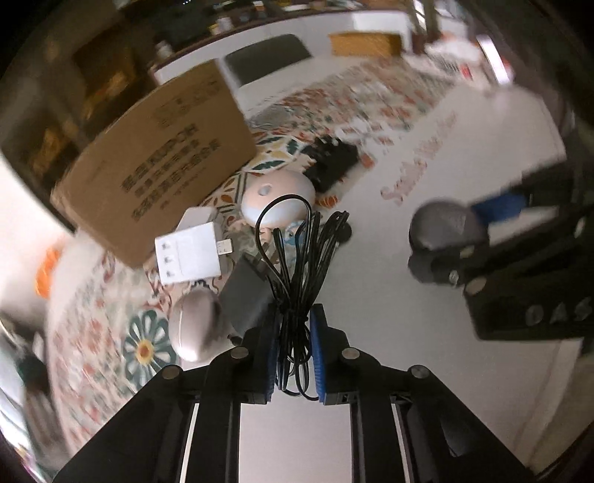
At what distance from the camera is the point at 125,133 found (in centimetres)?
15.4

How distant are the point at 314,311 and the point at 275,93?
547mm

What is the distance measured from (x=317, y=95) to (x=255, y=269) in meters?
0.42

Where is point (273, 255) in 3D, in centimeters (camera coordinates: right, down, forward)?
(-1.8, 0.3, 20.3)

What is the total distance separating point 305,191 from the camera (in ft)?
0.68

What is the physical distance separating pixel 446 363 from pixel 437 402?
100 mm

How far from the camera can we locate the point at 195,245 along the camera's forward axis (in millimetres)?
203

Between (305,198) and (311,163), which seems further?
(311,163)

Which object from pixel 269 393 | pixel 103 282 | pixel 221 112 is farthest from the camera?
pixel 103 282

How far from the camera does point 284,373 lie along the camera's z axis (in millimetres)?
114

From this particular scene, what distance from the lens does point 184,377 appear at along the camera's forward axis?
69 millimetres

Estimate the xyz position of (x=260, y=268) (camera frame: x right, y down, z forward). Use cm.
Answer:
(-2.1, 1.0, 14.2)

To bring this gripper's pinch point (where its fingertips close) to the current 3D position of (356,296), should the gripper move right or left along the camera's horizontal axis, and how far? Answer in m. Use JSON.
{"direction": "right", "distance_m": 0.048}

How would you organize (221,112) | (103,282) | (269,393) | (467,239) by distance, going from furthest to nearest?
(103,282), (221,112), (467,239), (269,393)

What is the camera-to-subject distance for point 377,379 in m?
0.06

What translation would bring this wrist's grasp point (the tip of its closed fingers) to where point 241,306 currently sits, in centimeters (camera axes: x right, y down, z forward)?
(-3.4, 0.0, 1.0)

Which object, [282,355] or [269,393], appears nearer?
[269,393]

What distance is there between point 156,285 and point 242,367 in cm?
20.9

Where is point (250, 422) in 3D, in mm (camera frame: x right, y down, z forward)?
(-33, 128, 135)

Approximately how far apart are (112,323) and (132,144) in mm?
223

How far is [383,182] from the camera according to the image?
22.0 cm

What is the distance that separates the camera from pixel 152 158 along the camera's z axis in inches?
7.55

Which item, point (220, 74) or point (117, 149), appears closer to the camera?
point (117, 149)

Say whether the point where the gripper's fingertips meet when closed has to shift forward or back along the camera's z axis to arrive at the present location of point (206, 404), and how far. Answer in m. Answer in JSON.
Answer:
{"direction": "back", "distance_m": 0.078}

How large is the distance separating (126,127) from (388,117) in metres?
0.35

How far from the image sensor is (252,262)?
14.7 centimetres

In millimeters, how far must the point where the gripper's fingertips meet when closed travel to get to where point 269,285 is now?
21
